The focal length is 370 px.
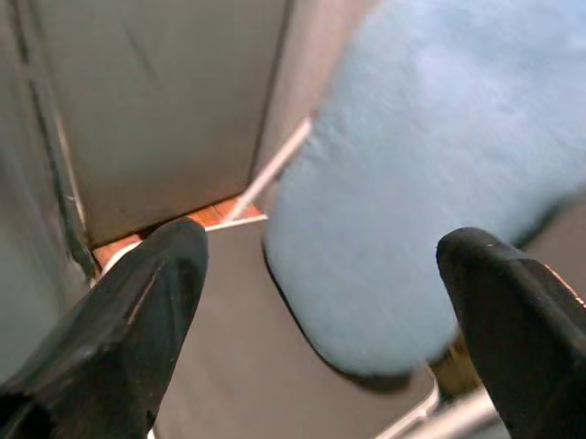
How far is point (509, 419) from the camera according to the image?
0.075m

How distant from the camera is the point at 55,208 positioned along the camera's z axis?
0.621 meters

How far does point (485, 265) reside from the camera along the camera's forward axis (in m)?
0.080

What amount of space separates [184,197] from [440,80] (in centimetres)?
61.6

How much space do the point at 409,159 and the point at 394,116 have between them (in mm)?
51

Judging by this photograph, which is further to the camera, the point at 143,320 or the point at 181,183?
the point at 181,183

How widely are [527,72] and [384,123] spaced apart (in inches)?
5.24

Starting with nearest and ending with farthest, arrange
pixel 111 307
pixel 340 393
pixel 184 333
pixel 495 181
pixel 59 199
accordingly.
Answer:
pixel 111 307 → pixel 184 333 → pixel 495 181 → pixel 340 393 → pixel 59 199

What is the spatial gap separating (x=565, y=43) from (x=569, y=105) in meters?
0.052

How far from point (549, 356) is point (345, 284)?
37.1cm

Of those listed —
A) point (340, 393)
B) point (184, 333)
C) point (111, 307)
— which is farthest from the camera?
point (340, 393)

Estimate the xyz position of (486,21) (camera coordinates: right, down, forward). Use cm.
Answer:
(17.6, -18.1, 34.0)

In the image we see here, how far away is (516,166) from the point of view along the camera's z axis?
316 millimetres

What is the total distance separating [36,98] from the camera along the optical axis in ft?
1.589

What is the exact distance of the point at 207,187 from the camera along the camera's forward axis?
2.782 ft

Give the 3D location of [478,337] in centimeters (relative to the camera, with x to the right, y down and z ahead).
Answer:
(4.2, 2.8, 8.4)

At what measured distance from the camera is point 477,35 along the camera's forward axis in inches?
13.49

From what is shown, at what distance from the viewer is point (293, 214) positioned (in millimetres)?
490

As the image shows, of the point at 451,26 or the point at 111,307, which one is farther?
the point at 451,26

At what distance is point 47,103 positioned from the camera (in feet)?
1.627

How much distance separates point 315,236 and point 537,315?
0.397 metres

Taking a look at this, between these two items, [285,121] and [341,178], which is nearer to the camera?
[341,178]

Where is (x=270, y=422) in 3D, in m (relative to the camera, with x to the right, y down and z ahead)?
(-0.029, 0.231, 0.411)
